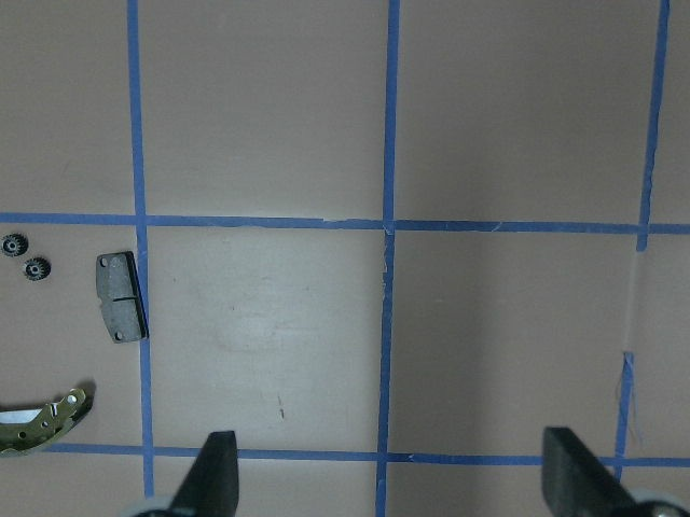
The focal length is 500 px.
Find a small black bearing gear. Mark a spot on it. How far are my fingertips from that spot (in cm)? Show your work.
Where the fingertips would meet: pixel (386, 439), depth ~ 16.0 cm
Small black bearing gear: pixel (37, 268), depth ~ 48.5 cm
Forward = object depth - fingertip depth = 48.5 - 16.0 = 32.5 cm
Right of the fingertips ~ -31.4 cm
Down from the fingertips ~ -4.9 cm
Straight-line distance = sqrt(forward**2 + right**2 + down**2) = sqrt(32.5**2 + (-31.4)**2 + (-4.9)**2) = 45.5 cm
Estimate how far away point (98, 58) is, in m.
0.462
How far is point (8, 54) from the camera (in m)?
0.463
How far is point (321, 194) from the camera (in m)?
0.476
